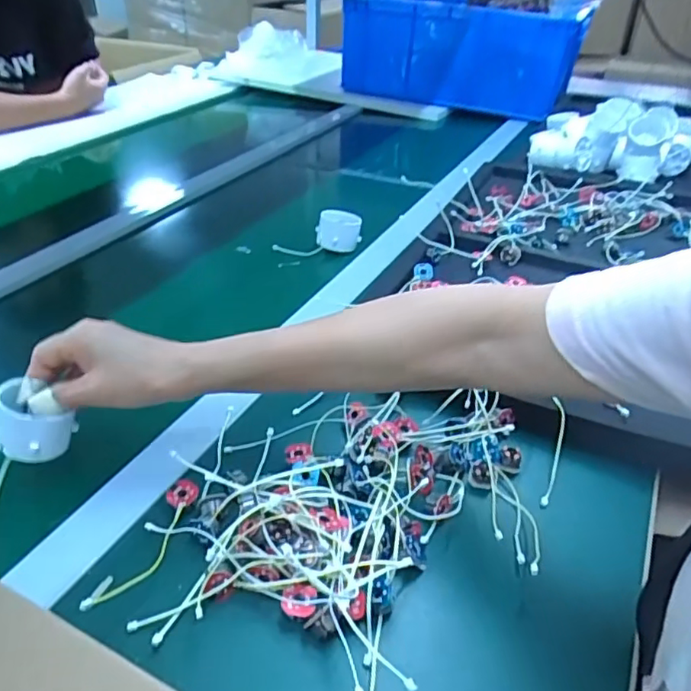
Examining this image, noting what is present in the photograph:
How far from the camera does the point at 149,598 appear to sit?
32.2 centimetres

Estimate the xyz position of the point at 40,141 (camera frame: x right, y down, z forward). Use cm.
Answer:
(-69.5, -46.4, 127.3)

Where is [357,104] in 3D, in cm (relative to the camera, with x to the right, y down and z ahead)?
(2.2, -53.3, 130.1)

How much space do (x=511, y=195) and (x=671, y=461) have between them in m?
0.461

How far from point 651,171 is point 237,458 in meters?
0.767

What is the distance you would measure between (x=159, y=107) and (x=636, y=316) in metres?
1.663

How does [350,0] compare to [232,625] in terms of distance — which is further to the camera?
[350,0]

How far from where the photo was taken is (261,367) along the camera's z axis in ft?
1.205

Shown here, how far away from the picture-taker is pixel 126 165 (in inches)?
51.44

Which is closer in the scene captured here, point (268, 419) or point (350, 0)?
point (268, 419)

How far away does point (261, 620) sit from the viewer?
318 millimetres

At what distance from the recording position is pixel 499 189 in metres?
0.836

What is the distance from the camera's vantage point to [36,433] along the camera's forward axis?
0.353m

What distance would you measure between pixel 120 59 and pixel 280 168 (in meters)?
1.202

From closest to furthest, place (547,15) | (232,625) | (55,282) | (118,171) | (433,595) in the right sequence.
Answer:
(232,625), (433,595), (55,282), (547,15), (118,171)

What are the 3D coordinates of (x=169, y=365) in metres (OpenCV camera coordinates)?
(-0.112, 0.013, 0.355)

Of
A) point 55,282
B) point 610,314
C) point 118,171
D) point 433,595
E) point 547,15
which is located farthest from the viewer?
point 118,171

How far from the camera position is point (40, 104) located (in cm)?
116.7

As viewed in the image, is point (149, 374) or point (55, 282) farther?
point (55, 282)

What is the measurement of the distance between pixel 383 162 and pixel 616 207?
0.417 meters

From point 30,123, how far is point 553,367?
1.278 metres

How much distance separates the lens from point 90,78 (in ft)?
4.042

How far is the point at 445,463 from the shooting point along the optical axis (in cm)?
42.3
